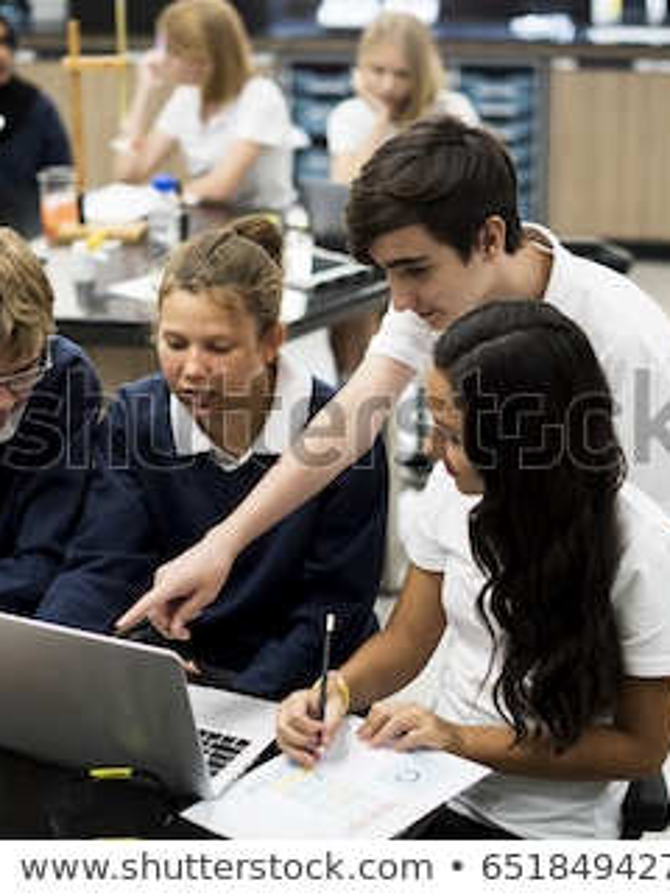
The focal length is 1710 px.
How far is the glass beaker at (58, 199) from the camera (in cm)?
421.9
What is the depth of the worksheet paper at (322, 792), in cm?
180.8
